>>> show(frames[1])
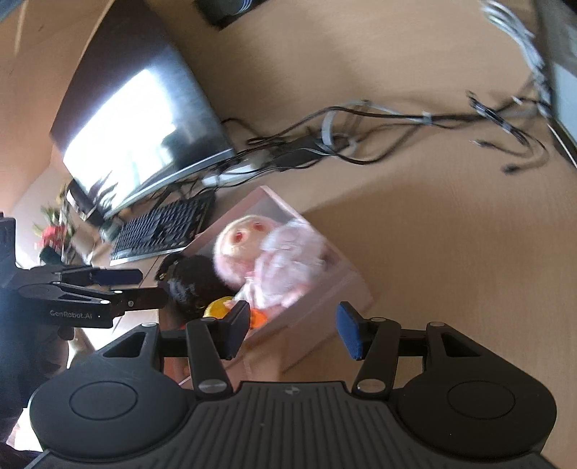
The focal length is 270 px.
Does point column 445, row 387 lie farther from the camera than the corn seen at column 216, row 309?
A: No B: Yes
A
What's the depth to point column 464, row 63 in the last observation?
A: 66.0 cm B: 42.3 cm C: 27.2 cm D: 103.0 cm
C
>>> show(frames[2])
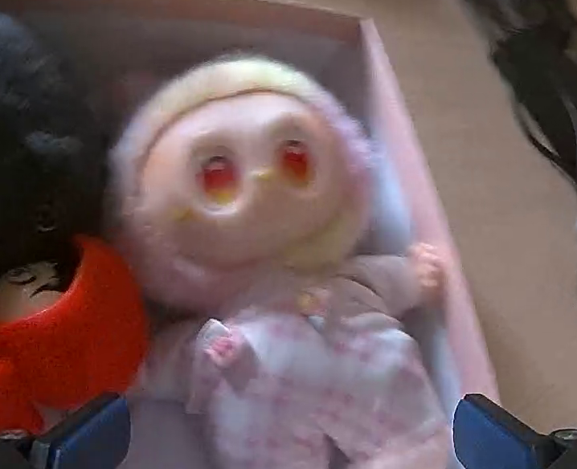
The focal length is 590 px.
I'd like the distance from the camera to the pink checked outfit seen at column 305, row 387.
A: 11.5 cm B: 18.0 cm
B
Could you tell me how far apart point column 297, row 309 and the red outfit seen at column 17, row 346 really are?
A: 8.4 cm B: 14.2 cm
A
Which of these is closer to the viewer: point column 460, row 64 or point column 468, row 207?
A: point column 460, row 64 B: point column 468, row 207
B
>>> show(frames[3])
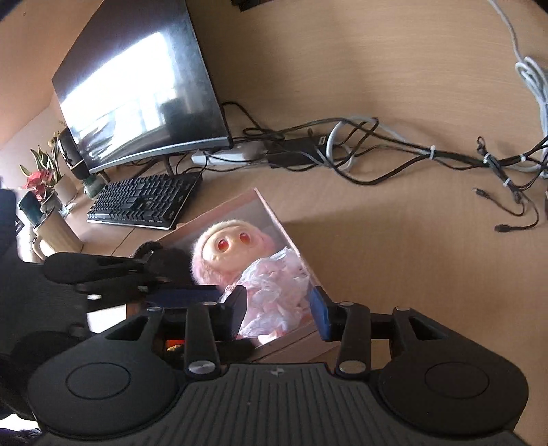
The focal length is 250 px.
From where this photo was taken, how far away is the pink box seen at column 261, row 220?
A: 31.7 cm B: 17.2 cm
A
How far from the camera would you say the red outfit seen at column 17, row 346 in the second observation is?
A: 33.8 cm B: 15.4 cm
B
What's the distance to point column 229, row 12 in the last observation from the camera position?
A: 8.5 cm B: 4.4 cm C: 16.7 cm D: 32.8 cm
D
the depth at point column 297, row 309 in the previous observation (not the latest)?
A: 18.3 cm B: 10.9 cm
A
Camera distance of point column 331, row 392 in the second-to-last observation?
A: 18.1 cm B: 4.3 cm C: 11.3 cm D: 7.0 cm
A
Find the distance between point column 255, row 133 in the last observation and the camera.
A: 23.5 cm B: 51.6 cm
B
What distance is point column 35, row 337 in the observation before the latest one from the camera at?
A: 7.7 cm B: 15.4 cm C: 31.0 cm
B
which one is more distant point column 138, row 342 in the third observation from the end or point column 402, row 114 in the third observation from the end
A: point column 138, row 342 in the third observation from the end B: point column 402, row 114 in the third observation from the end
B
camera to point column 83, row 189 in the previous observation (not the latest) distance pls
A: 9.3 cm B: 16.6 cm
B
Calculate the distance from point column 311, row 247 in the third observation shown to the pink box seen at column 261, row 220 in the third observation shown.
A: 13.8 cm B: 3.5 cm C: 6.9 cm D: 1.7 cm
C
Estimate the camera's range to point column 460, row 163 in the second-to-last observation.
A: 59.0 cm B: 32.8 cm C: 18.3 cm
B
